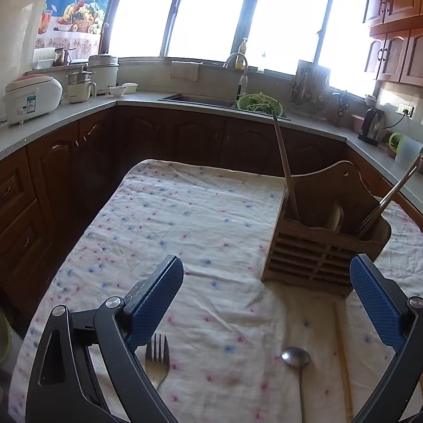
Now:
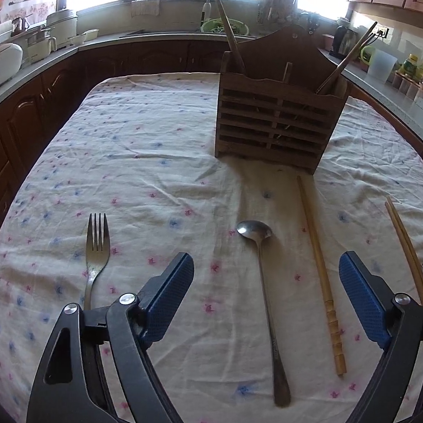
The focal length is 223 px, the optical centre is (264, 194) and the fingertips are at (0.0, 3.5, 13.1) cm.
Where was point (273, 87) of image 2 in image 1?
[324, 236]
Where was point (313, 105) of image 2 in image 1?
[355, 250]
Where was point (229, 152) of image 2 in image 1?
[274, 279]
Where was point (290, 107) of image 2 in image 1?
[336, 251]
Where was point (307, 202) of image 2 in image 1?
[339, 328]
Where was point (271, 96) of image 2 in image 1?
[321, 242]
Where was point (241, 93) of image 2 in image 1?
[295, 238]
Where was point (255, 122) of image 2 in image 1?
[302, 260]
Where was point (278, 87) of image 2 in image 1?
[328, 235]
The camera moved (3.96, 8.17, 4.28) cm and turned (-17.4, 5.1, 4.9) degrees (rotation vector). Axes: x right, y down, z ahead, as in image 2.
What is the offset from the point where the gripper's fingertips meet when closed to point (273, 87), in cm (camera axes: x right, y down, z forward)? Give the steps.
In image 1: (324, 236)
Lens distortion: too large to triangulate
Depth by eye ≈ 22.6 cm
Right of the camera ≈ 1.0 cm
Down from the camera ≈ -11.8 cm
Offset = (right, down, depth) − fingertips = (1.0, -11.8, 22.6) − (0.0, 3.5, 13.1) = (1.0, -15.3, 9.5) cm
If I closed now, would that point be between the fingertips? no
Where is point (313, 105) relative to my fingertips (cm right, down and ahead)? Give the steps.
In image 1: (355, 250)
Lens distortion: too large to triangulate
Depth by eye ≈ 23.8 cm
Right of the camera ≈ 5.6 cm
Down from the camera ≈ -10.2 cm
Offset = (right, down, depth) − fingertips = (5.6, -10.2, 23.8) − (0.0, 3.5, 13.1) = (5.6, -13.7, 10.7) cm
If I closed now, would that point be between the fingertips? no
